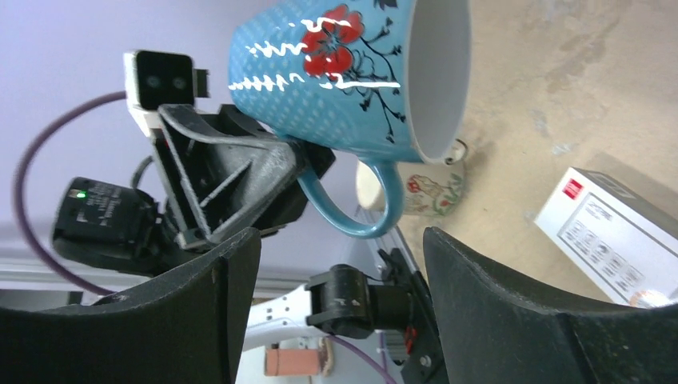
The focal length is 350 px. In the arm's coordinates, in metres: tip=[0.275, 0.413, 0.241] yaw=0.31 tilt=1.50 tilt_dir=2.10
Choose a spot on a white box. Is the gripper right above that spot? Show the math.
White box: pixel (613, 232)
Going straight down, the gripper lands at: (645, 267)
Offset right in the image ≈ -0.011 m
Offset up in the image ≈ 0.025 m
Image right, in the arm's axes = (cos(yaw), sin(yaw)) = (cos(0.31), sin(0.31)) = (0.952, 0.305)
Image up, in the arm's axes = (-sin(yaw), cos(yaw)) = (-0.305, 0.952)
Move = offset right × image right + offset up × image up = -0.011 × (0.952, 0.305) + 0.025 × (-0.305, 0.952) = (-0.018, 0.020) m
Target = tip + move = (0.275, 0.413) + (-0.018, 0.020) = (0.257, 0.433) m
Length of the move = √((-0.018)² + 0.020²) = 0.027 m
Lined up (within 0.02 m)? 0.027 ≥ 0.02, so no
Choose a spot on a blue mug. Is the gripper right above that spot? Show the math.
Blue mug: pixel (349, 68)
Going straight down, the gripper lands at: (645, 267)
Offset right in the image ≈ 0.049 m (as if seen from straight overhead; perspective puts the point's pixel left of the landing spot)
Offset up in the image ≈ 0.042 m
Image right, in the arm's axes = (cos(yaw), sin(yaw)) = (cos(0.31), sin(0.31)) = (0.952, 0.305)
Image up, in the arm's axes = (-sin(yaw), cos(yaw)) = (-0.305, 0.952)
Move = offset right × image right + offset up × image up = 0.049 × (0.952, 0.305) + 0.042 × (-0.305, 0.952) = (0.034, 0.055) m
Target = tip + move = (0.275, 0.413) + (0.034, 0.055) = (0.309, 0.468) m
Length of the move = √(0.034² + 0.055²) = 0.065 m
Lined up (within 0.02 m)? 0.065 ≥ 0.02, so no
